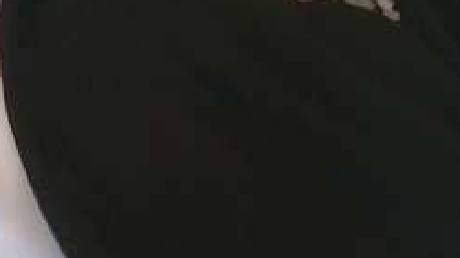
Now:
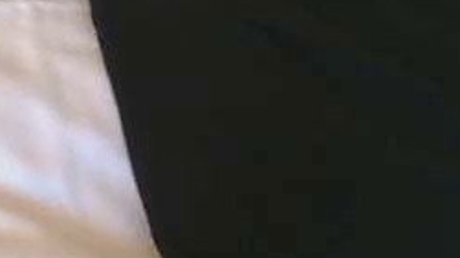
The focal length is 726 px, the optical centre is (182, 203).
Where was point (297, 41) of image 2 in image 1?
[242, 97]
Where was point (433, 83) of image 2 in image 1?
[388, 164]
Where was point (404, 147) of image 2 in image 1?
[350, 238]
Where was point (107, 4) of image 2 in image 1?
[22, 27]
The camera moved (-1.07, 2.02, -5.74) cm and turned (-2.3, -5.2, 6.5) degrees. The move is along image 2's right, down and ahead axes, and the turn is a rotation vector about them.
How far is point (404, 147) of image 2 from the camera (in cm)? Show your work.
In image 1: (350, 238)
Lens distortion: small
Corrected for the turn = (350, 238) rotated by (2.3, 5.2, -6.5) degrees = (422, 186)
Parallax in y = 186 - 147 = 39 px
Pixels from centre = 186 - 203 = -17 px
Depth = (focal length * move down - pixels from centre * move ahead) / parallax = (726 * 2.02 - (-17) * (-5.74)) / 39 = (1466.52 - 97.58) / 39 = 1368.94 / 39 = 35.1 cm
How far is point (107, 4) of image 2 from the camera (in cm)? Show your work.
In image 1: (22, 27)
Lens distortion: small
Corrected for the turn = (22, 27) rotated by (2.3, 5.2, -6.5) degrees = (68, 15)
Parallax in x = 68 - 107 = -39 px
Pixels from centre = 68 - 182 = -114 px
Depth = (focal length * move right - pixels from centre * move ahead) / parallax = (726 * (-1.07) - (-114) * (-5.74)) / (-39) = (-776.82 - 654.36) / (-39) = -1431.18 / (-39) = 36.7 cm
